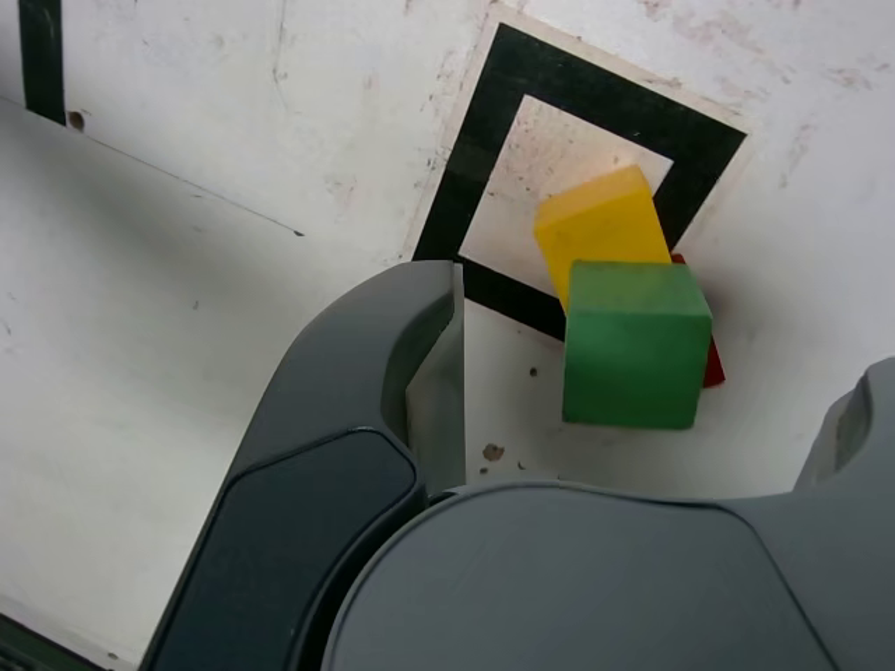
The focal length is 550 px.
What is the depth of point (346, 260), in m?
0.253
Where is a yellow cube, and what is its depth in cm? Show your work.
Position in the image: (604, 220)
Edges: (545, 258), (655, 213)
Size in the image = sqrt((655 - 545)^2 + (258 - 213)^2) = 119 px
Actual size: about 3.8 cm
Distance = focal length * actual size / size in the image = 550 * 3.8 / 119 = 17.6 cm
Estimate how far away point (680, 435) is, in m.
0.260
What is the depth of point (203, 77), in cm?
22.5
